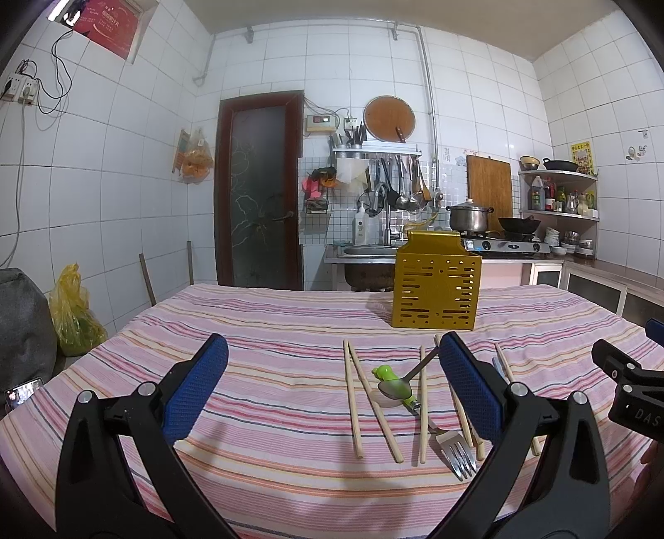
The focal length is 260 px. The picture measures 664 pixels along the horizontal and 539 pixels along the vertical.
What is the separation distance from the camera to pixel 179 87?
1.29m

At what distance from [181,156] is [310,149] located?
3.077 feet

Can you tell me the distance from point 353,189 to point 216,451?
5.089 feet

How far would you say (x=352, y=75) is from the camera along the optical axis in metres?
1.51

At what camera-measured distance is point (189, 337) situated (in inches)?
13.54

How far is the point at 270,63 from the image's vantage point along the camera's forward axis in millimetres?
1497

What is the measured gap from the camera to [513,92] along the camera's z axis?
1477 mm

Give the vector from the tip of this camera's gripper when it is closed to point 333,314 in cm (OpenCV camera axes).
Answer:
(0.2, 5.9, 34.5)

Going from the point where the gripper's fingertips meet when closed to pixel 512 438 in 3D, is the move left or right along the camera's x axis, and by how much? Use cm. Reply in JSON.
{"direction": "right", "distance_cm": 4.6}

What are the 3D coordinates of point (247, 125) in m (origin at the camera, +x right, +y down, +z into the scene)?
(-0.624, -1.019, 1.615)

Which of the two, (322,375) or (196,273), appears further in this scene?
(196,273)

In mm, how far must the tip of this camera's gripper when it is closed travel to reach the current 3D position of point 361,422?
139

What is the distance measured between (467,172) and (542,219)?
837 mm

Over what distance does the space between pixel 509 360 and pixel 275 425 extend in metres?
0.31

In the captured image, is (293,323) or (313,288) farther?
(313,288)

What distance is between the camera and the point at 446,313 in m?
0.40

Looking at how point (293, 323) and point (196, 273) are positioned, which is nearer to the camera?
point (293, 323)

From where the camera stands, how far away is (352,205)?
1.68 metres

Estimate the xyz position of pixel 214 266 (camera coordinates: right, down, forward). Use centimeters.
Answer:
(-88.5, 1.5, 178.9)

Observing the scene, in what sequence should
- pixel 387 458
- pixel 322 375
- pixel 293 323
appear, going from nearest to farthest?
pixel 387 458 < pixel 322 375 < pixel 293 323

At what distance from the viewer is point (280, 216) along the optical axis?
172.7cm

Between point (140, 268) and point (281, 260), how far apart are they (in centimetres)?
96.6

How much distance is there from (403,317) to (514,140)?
84.54 inches

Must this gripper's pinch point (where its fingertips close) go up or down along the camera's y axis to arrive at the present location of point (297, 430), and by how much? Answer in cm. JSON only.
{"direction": "down", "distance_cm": 11.5}

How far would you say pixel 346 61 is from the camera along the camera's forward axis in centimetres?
149.1

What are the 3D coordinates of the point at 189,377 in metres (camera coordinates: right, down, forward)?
(-0.048, 0.039, 0.071)

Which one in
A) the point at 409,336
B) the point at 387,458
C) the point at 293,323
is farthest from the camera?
the point at 293,323
